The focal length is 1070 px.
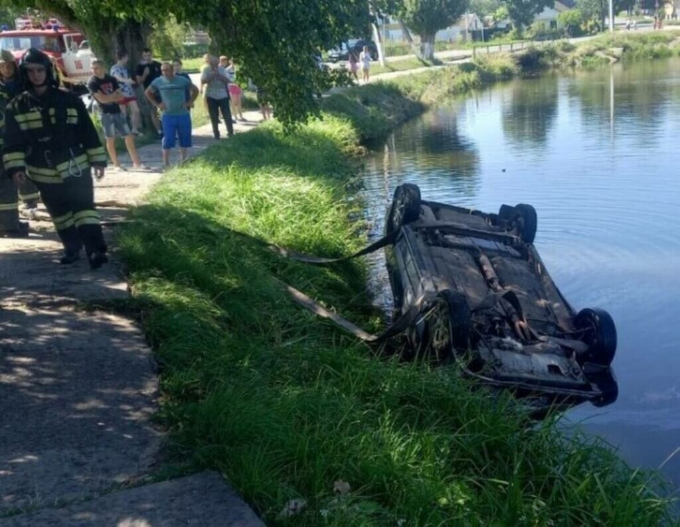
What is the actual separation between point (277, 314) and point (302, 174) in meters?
6.52

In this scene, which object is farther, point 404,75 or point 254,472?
point 404,75

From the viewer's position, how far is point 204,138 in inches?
808

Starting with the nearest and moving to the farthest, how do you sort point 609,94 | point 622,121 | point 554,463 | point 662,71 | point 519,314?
point 554,463
point 519,314
point 622,121
point 609,94
point 662,71

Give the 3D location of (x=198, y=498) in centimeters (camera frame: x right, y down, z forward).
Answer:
(-62, 102, 468)

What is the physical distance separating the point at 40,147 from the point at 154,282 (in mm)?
1508

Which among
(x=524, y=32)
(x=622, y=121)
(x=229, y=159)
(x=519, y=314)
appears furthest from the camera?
(x=524, y=32)

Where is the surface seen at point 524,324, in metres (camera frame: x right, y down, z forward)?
(1.47, 0.49, 8.57)

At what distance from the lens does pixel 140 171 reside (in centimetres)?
1594

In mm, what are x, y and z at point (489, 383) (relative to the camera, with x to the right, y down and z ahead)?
(1053, 843, 7551)

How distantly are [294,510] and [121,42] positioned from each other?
1664 cm

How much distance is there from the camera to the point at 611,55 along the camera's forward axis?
54906mm

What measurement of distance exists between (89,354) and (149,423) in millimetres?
1187

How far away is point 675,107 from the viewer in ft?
95.3

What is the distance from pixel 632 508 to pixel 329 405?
1739 mm

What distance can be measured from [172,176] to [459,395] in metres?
7.83

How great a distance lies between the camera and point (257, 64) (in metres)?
9.15

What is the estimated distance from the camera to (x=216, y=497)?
4.68 metres

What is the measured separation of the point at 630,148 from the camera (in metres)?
21.9

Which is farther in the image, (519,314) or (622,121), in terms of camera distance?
(622,121)

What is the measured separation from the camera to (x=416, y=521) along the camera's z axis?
4746 millimetres

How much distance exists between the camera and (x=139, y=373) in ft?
20.6

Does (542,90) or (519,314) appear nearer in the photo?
(519,314)
